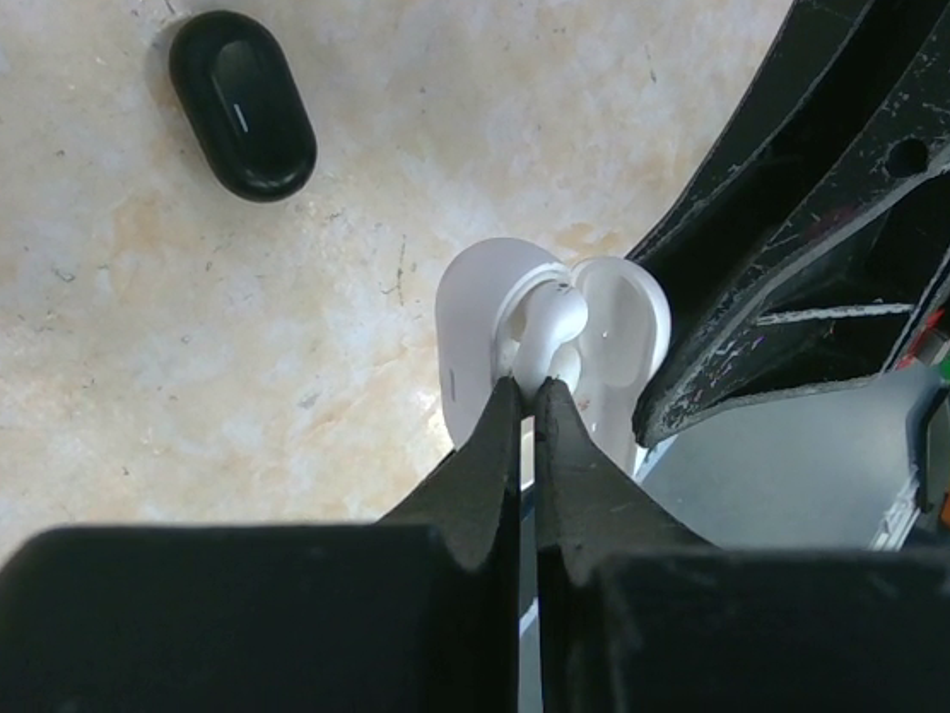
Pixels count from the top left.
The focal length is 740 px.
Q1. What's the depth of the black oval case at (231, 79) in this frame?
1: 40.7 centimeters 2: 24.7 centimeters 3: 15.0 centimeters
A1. 2

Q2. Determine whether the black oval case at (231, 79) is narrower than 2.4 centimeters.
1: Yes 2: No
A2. 2

